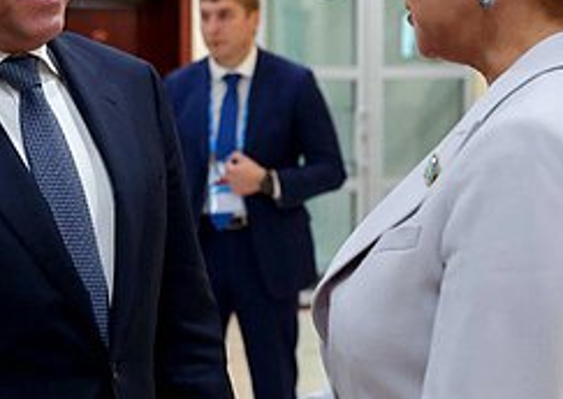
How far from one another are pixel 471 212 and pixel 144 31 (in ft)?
33.2

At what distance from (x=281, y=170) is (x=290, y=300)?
0.42 metres

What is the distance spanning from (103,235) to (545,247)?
81 centimetres

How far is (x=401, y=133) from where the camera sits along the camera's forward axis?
40.5 ft

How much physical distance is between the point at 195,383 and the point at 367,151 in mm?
9756

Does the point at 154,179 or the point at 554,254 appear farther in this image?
the point at 154,179

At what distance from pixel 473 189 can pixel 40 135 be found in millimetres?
765

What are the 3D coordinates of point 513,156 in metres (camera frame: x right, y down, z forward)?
(0.21, -0.04, 1.56)

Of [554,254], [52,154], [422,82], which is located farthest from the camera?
[422,82]

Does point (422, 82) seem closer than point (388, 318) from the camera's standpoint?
No

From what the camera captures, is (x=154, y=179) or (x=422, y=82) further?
(x=422, y=82)

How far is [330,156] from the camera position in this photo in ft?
18.3

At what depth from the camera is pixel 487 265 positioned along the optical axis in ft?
5.05

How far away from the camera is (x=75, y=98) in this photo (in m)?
2.26

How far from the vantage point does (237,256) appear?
5476 millimetres

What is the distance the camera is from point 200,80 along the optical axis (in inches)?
222

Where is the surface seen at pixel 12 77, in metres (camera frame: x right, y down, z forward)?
(-0.34, -0.16, 2.18)

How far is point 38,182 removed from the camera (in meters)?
2.11

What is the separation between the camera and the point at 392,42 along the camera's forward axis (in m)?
12.2

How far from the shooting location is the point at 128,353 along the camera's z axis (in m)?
2.17

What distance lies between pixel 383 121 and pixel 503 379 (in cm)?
1072

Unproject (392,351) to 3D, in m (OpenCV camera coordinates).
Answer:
(0.11, 0.15, 1.69)

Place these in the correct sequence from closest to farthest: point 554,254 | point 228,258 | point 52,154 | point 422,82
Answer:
point 554,254 → point 52,154 → point 228,258 → point 422,82
